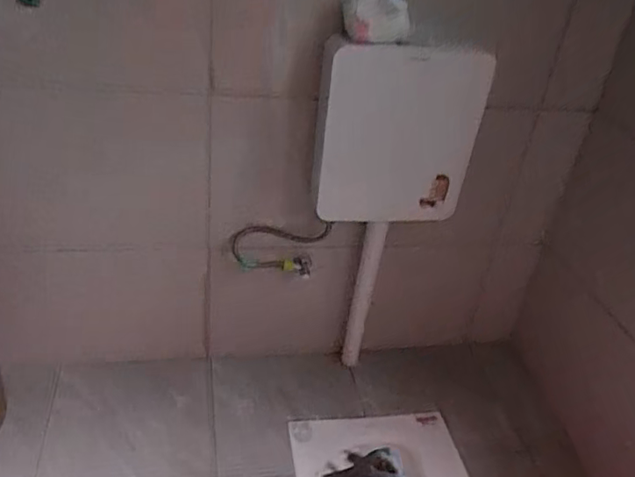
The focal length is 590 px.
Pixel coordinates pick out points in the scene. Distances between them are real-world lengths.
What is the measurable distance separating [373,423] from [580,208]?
81.2cm

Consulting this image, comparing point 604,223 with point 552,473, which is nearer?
point 552,473

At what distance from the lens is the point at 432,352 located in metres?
1.666

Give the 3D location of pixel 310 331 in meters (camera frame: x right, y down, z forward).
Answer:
(-0.021, 0.263, 1.656)

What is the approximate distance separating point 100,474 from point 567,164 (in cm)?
137.0

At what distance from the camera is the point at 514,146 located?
1.389 meters

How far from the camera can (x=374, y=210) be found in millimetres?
1386

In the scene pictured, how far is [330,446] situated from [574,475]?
0.597 meters

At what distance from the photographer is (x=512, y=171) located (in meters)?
1.452

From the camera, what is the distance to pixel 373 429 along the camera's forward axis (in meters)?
1.542

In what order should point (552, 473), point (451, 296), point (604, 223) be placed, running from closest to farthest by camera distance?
point (552, 473) → point (604, 223) → point (451, 296)

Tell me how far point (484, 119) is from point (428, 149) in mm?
135

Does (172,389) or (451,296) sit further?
(451,296)

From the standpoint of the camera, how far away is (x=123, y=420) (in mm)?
1496

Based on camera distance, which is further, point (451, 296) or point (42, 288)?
point (451, 296)

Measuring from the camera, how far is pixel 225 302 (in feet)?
5.305

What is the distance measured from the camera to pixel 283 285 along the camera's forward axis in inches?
61.73

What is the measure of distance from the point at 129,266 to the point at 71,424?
421mm

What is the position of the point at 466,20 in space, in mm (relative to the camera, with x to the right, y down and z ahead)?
(287, -420, 1132)

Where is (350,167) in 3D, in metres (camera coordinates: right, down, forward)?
(0.077, -0.166, 1.382)

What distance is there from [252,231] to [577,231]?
2.956 ft

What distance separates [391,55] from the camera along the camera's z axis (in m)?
1.157

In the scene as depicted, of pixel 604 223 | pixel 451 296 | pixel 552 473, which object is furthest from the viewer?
pixel 451 296
